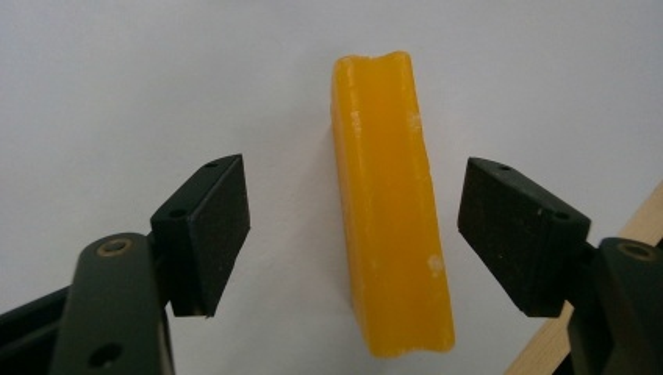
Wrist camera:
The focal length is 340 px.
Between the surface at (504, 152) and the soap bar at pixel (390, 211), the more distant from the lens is the surface at (504, 152).
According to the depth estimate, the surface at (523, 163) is 19.3 centimetres from the camera.
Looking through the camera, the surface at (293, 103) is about 19.2 centimetres away.
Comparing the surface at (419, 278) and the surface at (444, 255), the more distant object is the surface at (444, 255).
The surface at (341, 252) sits 17.9 centimetres from the camera.
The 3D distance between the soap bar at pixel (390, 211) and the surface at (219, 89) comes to 12.9 centimetres.
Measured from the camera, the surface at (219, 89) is 19.2 centimetres away.
